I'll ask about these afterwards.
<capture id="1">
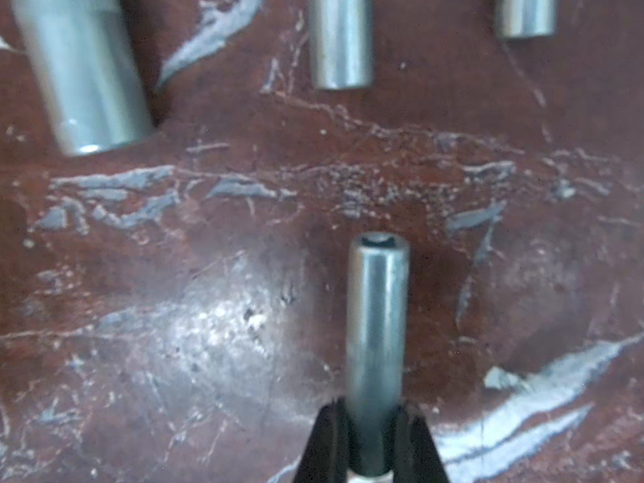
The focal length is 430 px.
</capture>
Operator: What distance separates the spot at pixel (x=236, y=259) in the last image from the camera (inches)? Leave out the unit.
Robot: 4.1
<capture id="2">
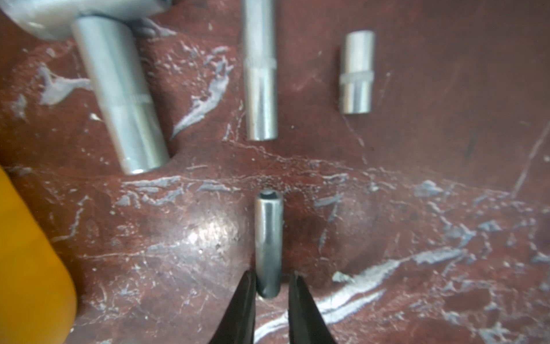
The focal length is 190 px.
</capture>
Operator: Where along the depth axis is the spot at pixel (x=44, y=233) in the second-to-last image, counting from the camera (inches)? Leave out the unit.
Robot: 4.3
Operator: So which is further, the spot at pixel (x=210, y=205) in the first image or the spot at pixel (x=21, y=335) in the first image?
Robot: spot at pixel (x=21, y=335) in the first image
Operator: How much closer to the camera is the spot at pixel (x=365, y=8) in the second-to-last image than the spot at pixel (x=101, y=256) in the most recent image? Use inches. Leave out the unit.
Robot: 1.1
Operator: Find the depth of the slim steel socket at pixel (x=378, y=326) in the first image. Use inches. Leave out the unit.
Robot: 3.4
